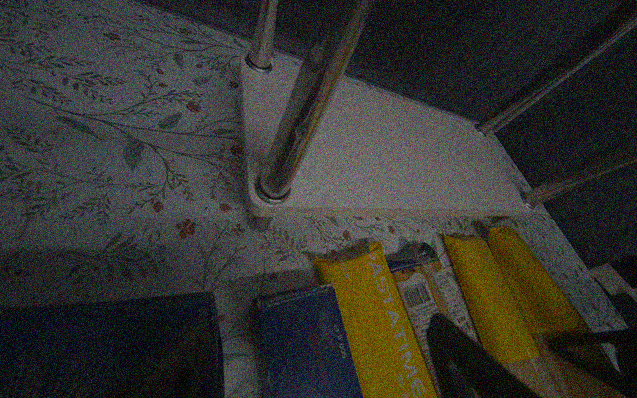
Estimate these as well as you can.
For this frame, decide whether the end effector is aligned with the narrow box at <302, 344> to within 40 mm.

no

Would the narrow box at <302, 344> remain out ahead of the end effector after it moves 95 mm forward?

no

